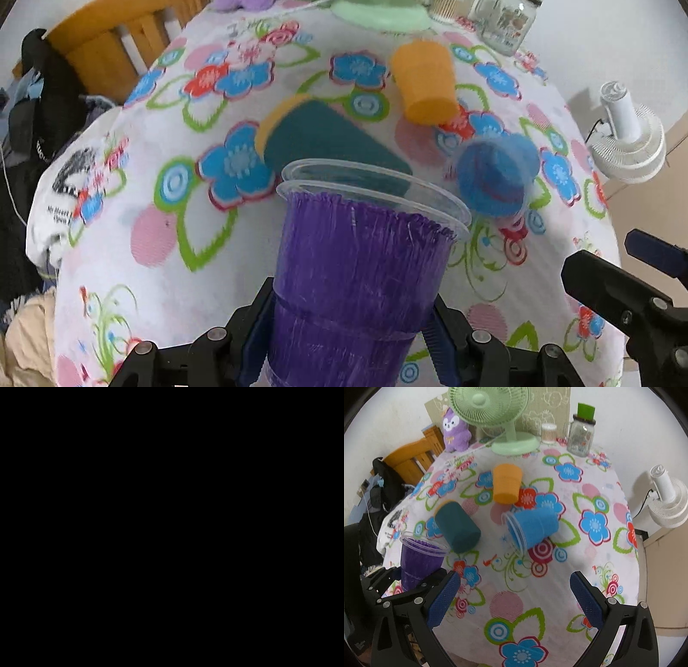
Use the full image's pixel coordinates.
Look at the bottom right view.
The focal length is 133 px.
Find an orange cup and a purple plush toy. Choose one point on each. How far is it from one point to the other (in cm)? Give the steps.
Orange cup: at (506, 484), depth: about 24.9 cm
Purple plush toy: at (456, 430), depth: about 35.3 cm
Gap in the image plane: about 36.4 cm
Depth gap = 35.3 - 24.9 = 10.4 cm
Distance = sqrt(gap in the image plane^2 + depth gap^2) = sqrt(36.4^2 + 10.4^2) = 37.9 cm
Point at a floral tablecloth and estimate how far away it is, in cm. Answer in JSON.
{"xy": [591, 490], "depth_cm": 28.6}
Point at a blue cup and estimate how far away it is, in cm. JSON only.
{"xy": [533, 528], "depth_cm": 19.6}
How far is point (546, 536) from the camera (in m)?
0.220
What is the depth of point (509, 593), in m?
0.216
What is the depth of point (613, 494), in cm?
27.5
